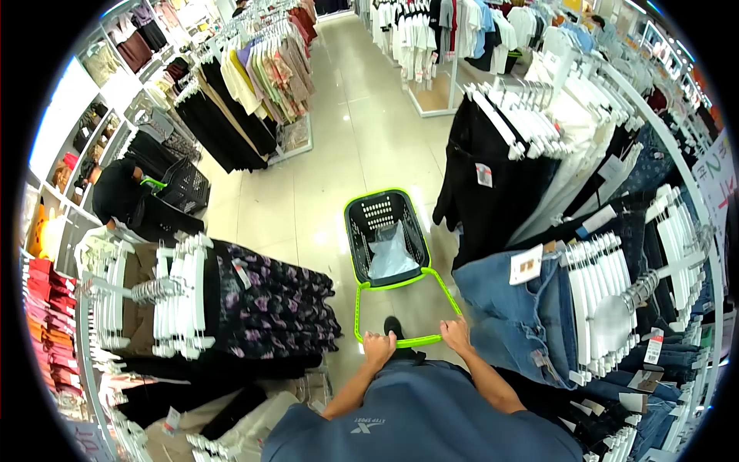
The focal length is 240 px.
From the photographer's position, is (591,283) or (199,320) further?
(199,320)

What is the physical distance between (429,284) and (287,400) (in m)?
1.126

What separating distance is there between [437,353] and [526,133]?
1277 millimetres

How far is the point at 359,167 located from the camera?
1.964 meters

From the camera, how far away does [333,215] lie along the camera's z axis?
1857 mm

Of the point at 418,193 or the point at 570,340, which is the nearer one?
the point at 570,340

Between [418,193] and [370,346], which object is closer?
[370,346]

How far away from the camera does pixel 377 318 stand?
154.4cm

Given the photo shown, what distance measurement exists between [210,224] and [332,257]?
1.502 m

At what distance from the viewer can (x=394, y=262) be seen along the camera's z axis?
4.560 feet

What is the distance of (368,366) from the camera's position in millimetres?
587

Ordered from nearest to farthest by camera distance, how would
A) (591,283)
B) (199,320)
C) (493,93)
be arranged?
(591,283), (199,320), (493,93)

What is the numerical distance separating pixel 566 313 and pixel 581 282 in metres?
0.091

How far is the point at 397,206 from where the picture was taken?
4.654ft

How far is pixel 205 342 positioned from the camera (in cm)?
40.7

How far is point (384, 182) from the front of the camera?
6.360 ft

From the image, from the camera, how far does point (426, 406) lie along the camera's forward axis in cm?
28.1

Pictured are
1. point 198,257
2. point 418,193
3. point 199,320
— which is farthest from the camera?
point 418,193

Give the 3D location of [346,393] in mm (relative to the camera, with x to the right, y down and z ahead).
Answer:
(-82, 335, 466)

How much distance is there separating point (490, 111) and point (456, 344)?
2.125ft

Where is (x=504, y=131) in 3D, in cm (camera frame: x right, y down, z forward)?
(30.8, -29.4, 48.3)

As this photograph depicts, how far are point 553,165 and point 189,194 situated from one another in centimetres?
302.0

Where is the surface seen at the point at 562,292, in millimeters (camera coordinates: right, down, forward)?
(395, 97, 398)
